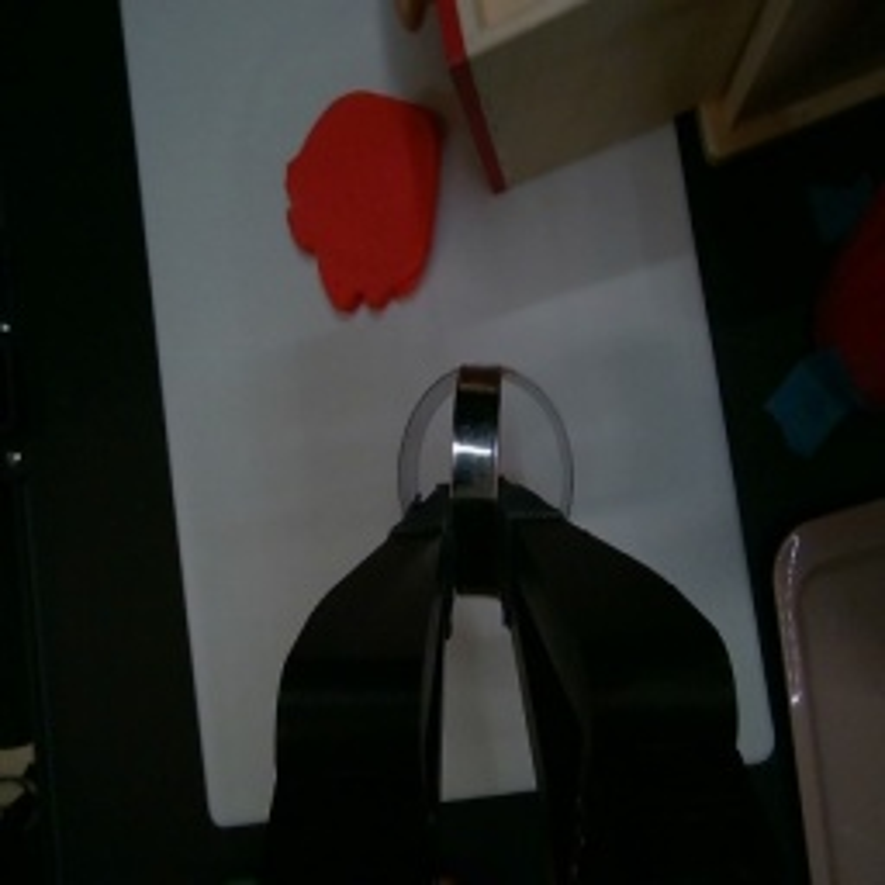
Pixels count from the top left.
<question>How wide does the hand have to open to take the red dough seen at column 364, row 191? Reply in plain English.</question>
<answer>About 69 millimeters, judging by the image.</answer>
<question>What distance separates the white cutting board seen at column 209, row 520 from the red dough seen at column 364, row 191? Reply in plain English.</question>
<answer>Close to 134 millimeters.</answer>
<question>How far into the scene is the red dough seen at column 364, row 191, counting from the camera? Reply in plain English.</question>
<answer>Its depth is about 236 millimeters.</answer>
